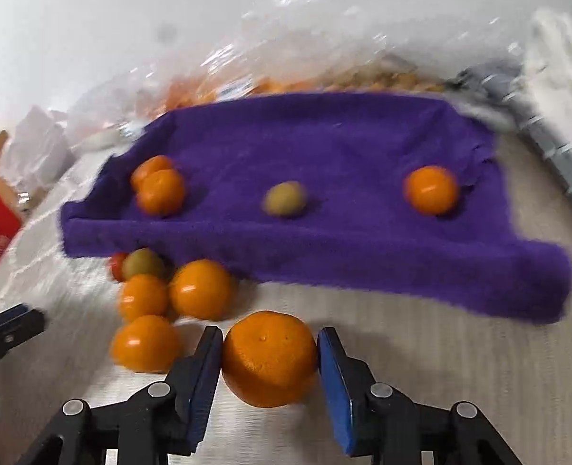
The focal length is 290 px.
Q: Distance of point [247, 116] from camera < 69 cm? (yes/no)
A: Yes.
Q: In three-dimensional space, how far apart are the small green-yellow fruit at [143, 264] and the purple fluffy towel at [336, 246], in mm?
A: 122 mm.
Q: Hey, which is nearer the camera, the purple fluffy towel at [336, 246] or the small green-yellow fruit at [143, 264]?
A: The purple fluffy towel.
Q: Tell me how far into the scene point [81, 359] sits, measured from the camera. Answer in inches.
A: 6.0 in.
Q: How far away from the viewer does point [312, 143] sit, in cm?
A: 26.7 cm.
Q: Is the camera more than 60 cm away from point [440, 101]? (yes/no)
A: No.
